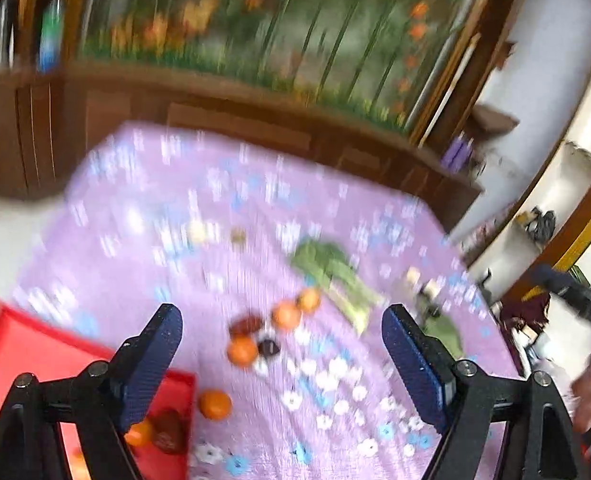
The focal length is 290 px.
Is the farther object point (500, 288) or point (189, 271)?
point (500, 288)

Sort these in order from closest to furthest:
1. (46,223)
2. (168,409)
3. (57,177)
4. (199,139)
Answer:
(168,409), (46,223), (199,139), (57,177)

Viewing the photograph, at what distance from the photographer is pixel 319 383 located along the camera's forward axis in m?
0.32

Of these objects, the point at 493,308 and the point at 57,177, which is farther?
the point at 493,308

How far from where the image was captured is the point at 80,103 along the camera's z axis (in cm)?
94.2

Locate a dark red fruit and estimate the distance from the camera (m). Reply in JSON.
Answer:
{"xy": [169, 430], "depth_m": 0.199}

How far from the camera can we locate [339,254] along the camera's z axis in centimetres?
50.2

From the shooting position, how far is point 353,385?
33.3 centimetres

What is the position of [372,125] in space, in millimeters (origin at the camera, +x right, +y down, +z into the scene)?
(405, -590, 1398)

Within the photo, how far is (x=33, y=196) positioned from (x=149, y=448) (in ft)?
5.01

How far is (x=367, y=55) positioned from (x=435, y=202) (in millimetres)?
894

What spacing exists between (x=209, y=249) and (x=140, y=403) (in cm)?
35.3

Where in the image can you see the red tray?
[26, 354]

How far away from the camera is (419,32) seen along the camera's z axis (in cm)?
109.1

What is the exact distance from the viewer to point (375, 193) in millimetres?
756

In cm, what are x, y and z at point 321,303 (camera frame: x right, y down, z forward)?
(3.8, 9.2, 41.5)

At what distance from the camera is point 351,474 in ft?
0.80

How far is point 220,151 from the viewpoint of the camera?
2.037 feet

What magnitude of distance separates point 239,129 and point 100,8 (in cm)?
90.2
